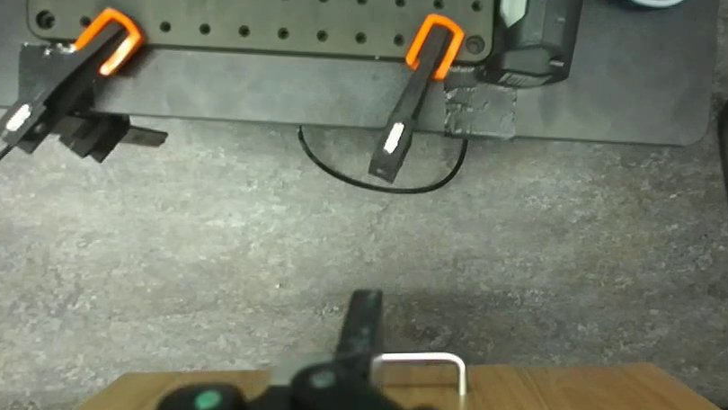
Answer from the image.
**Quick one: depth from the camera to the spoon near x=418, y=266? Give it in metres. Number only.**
Spoon not visible.

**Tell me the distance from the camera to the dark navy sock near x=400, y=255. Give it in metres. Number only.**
Not found.

